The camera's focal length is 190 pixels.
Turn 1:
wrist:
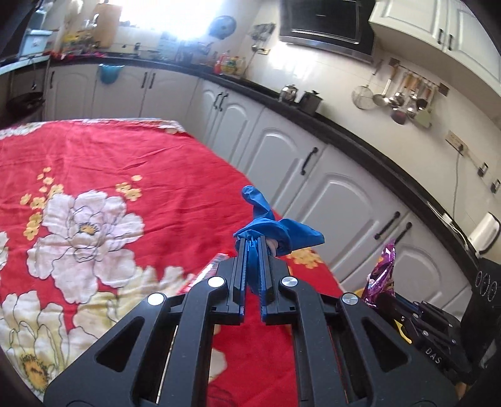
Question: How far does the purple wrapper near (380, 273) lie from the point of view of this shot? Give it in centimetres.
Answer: I'd say 14.0 centimetres.

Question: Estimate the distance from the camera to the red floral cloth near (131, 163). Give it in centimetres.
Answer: It's roughly 30.6 centimetres from the lens.

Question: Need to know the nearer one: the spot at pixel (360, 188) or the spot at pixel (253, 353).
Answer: The closer one is the spot at pixel (253, 353).

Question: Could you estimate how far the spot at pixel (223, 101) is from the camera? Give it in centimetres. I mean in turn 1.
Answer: Somewhere near 112.1 centimetres.

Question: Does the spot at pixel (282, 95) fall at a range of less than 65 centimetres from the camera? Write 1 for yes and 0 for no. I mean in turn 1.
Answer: 0

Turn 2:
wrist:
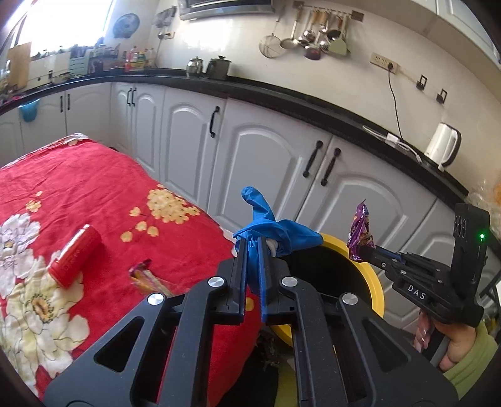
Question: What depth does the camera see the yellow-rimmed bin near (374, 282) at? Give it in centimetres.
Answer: Depth: 32.1 centimetres.

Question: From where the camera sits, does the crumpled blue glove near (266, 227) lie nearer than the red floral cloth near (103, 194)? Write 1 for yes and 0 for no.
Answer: 1

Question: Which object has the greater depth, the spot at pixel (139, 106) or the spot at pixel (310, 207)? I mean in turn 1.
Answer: It would be the spot at pixel (139, 106).

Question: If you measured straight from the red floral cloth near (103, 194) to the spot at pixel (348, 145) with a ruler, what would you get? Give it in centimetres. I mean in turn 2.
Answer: Close to 59.5 centimetres.

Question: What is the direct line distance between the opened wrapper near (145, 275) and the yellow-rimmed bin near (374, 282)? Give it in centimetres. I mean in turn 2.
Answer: That's roughly 41.3 centimetres.

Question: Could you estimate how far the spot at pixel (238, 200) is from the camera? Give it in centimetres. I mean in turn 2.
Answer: That's 79.0 centimetres.

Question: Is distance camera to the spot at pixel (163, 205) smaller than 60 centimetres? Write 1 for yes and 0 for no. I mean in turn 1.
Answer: 1

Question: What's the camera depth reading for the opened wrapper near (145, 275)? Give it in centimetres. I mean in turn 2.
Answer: Close to 16.3 centimetres.

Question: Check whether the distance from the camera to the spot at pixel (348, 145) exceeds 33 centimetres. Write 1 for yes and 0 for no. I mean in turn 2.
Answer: 1

